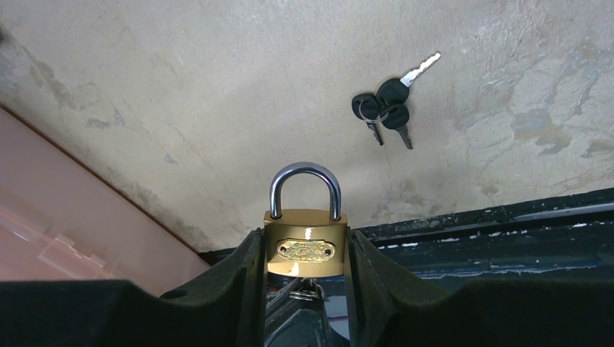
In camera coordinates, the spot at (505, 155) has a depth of 26 cm.
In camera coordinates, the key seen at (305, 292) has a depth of 16 cm.
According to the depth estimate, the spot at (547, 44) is 19 cm from the camera.
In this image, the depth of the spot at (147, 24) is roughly 26 cm.
